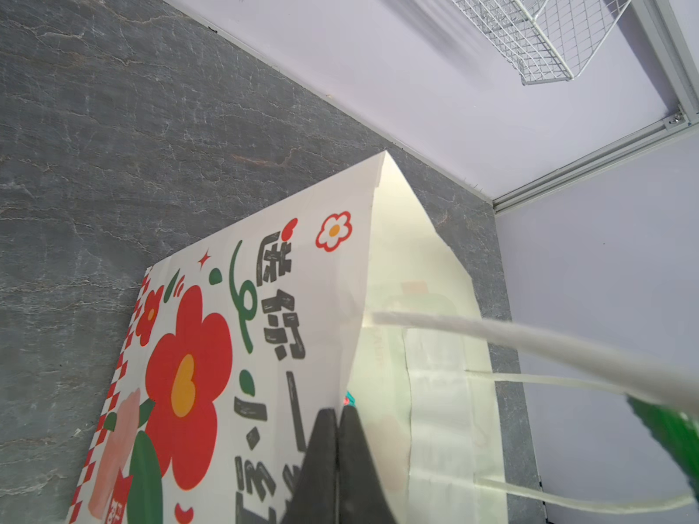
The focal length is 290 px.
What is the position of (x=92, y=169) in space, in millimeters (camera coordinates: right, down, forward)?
(-273, -92, 295)

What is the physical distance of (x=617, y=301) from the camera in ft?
2.182

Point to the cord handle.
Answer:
[496,335]

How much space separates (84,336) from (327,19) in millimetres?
514

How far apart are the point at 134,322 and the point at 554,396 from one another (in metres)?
0.819

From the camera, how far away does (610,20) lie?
0.457 meters

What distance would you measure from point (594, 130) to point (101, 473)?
3.110 ft

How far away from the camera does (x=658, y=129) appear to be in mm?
655

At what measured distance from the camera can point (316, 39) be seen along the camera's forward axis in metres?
0.485

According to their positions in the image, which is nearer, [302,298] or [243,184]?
[302,298]

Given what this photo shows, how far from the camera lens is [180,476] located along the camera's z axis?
12.4 cm

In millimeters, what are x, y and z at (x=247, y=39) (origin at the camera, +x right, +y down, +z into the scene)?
(-168, -341, 470)

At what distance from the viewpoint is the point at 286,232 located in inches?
5.09

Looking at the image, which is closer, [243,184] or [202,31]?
[243,184]

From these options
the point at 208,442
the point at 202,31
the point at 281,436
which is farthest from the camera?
the point at 202,31

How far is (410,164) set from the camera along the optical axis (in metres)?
0.659

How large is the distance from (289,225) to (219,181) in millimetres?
300

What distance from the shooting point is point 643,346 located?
0.626 m
